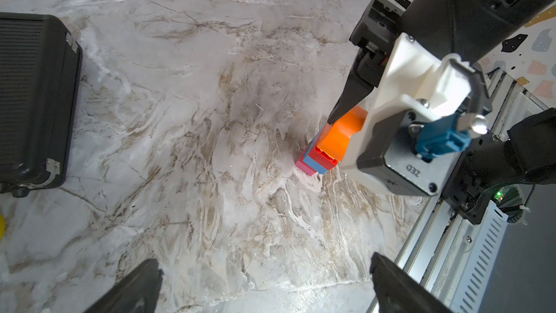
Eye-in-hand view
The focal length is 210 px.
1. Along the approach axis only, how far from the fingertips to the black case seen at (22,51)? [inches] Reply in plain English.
8 in ahead.
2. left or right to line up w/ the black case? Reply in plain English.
Left.
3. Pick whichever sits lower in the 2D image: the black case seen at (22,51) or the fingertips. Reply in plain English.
In the 2D image, the fingertips appear lower than the black case seen at (22,51).
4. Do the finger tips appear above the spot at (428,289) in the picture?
Yes.
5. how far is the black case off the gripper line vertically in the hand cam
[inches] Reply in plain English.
Just 3 in up.
